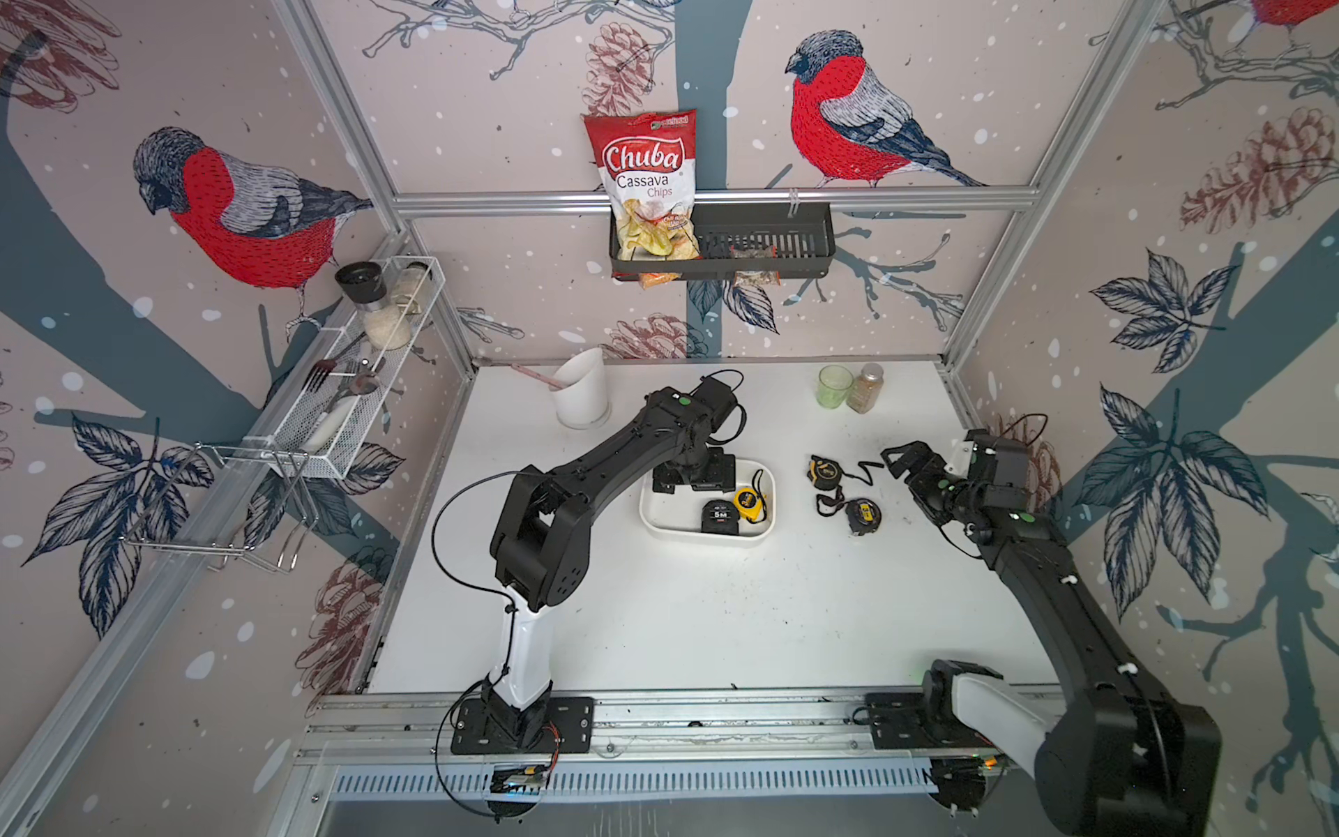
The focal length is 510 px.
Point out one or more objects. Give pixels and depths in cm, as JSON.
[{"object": "white pitcher", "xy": [584, 403], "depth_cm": 104.4}]
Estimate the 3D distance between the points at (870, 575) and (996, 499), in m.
0.34
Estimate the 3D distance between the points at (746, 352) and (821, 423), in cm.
27.1
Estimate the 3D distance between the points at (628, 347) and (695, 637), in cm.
69.3
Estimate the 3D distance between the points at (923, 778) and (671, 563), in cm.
47.5
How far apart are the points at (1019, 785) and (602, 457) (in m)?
0.73
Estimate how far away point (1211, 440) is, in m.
0.66
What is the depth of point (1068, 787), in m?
0.41
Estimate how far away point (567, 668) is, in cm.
81.3
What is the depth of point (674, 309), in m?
1.19
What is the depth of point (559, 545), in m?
0.50
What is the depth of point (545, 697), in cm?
66.7
